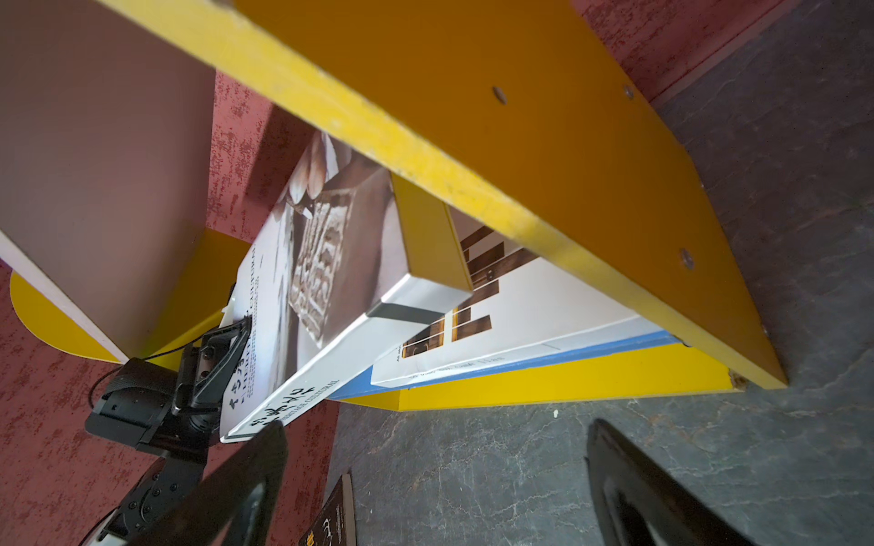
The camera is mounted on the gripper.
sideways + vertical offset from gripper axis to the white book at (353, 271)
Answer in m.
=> left by 0.038m, then up by 0.021m
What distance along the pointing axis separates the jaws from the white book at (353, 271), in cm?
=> 6.7cm
